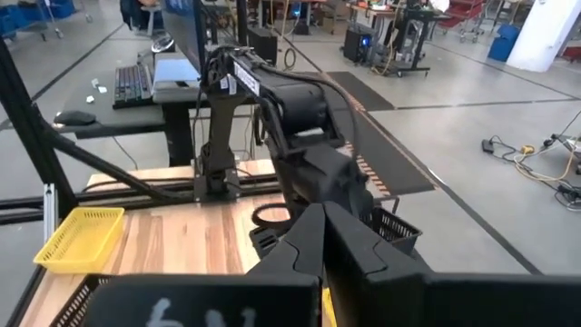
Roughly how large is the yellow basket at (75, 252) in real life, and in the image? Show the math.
Actual size ≈ 15.9 cm
Edges: (63, 273), (98, 208)
Size in pixels = √((98 - 63)² + (273 - 208)²) = 74 px
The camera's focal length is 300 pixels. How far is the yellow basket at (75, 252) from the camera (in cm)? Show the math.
Depth = focal length × actual size / size in pixels = 300 × 15.9 / 74 = 64.5 cm
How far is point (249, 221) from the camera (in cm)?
76.9
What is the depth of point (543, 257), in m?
1.83
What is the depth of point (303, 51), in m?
5.67
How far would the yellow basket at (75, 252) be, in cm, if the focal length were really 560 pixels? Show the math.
Depth = focal length × actual size / size in pixels = 560 × 15.9 / 74 = 120.3 cm
